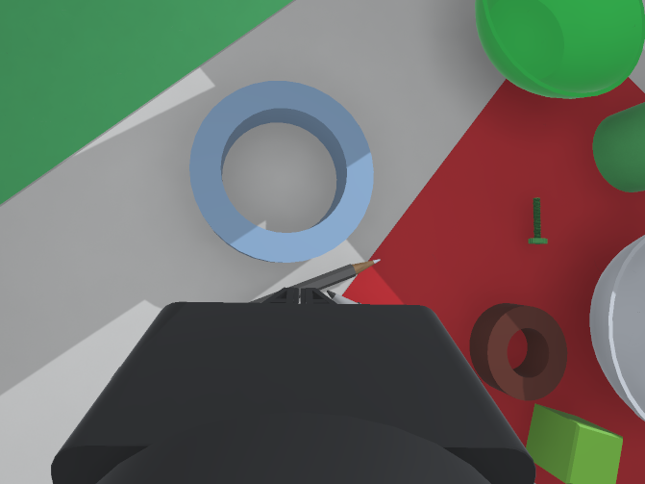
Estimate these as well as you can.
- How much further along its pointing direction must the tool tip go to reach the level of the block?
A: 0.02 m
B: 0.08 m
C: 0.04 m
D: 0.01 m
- C: 0.04 m
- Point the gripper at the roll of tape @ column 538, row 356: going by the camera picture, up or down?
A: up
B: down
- B: down
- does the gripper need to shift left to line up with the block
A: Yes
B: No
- B: No
